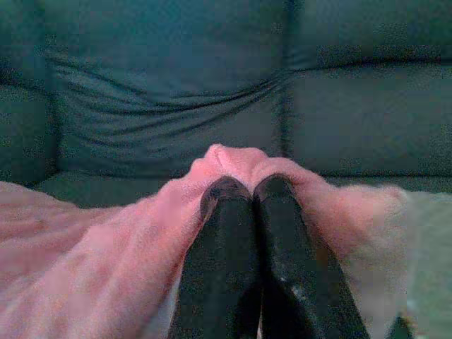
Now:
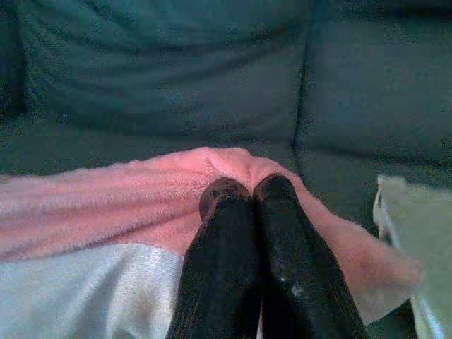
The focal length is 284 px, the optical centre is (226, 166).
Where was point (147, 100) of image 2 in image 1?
[158, 150]
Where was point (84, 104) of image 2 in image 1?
[108, 158]
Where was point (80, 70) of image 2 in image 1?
[105, 131]
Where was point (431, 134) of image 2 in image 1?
[396, 155]
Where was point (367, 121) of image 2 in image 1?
[341, 150]
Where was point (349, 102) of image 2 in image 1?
[323, 135]
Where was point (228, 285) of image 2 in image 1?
on the gripper
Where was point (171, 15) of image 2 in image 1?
[174, 83]
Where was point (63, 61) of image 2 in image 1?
[91, 125]
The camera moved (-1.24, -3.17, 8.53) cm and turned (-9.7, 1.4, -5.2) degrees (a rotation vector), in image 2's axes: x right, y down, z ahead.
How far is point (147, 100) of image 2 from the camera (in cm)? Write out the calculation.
Match in image 1: (158, 150)
Lens distortion: small
Corrected for the turn = (158, 150) rotated by (9.7, -1.4, 5.2) degrees = (153, 94)
Shift in x = 153 - 147 = 6 px, too small to triangulate
Estimated depth ≈ 42.7 cm
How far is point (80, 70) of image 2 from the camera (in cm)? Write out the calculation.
Match in image 1: (105, 131)
Lens distortion: small
Corrected for the turn = (105, 131) rotated by (9.7, -1.4, 5.2) degrees = (98, 68)
Shift in x = 98 - 80 = 18 px
Pixels from centre = 98 - 226 = -128 px
Depth = (focal length · move right - pixels from centre · move ahead) / shift = (284 · (-1.24) - (-128) · 8.53) / 18 = (-352.16 - (-1091.84)) / 18 = 739.68 / 18 = 41.1 cm
